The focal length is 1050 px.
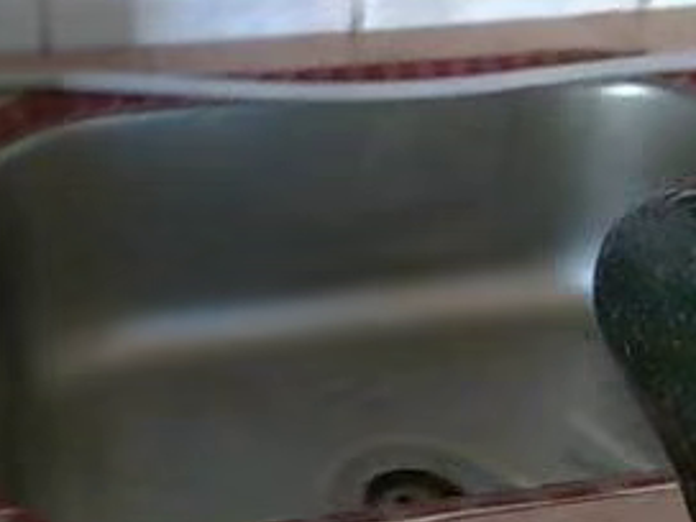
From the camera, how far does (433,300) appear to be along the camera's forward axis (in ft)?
2.027

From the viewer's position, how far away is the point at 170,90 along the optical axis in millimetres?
528

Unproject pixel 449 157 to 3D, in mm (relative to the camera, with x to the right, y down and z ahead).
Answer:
(55, -59, 584)

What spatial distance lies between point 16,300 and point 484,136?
27.0 centimetres

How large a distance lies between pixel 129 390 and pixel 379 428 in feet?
0.440

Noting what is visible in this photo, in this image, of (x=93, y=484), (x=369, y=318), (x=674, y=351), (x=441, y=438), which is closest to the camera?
(x=674, y=351)

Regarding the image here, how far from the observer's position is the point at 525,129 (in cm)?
58.7

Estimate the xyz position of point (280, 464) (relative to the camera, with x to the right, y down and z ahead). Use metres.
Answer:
(-0.035, 0.100, 0.522)

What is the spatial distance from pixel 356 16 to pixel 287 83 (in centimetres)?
10.3

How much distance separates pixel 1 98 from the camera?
51.2 centimetres

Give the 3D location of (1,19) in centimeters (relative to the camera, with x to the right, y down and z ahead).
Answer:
(-19.8, -13.8, 56.2)

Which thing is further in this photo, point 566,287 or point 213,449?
point 566,287

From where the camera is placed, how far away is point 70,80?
1.696ft

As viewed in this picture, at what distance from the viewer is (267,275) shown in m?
0.586

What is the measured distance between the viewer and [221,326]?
23.00 inches

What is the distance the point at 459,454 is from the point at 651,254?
1.478ft

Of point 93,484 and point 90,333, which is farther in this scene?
point 90,333

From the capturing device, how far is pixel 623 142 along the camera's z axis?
589 mm

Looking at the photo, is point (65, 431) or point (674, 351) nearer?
point (674, 351)

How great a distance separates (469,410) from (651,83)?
0.204m

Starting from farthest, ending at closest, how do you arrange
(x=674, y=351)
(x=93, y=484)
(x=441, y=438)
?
1. (x=441, y=438)
2. (x=93, y=484)
3. (x=674, y=351)

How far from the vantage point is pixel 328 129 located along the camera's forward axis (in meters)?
0.556

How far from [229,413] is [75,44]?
0.230 m
